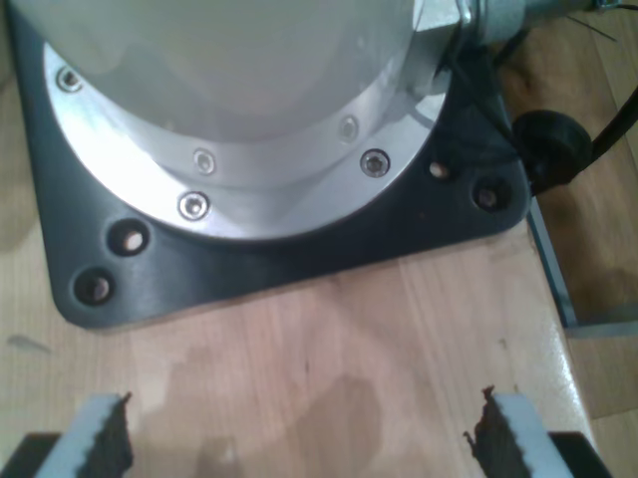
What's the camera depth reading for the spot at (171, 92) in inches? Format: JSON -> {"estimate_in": 4.8}
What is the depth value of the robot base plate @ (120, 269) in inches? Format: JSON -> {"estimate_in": 7.3}
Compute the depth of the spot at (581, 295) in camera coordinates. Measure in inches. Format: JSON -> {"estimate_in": 38.3}
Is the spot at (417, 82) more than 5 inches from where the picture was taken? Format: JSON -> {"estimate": true}
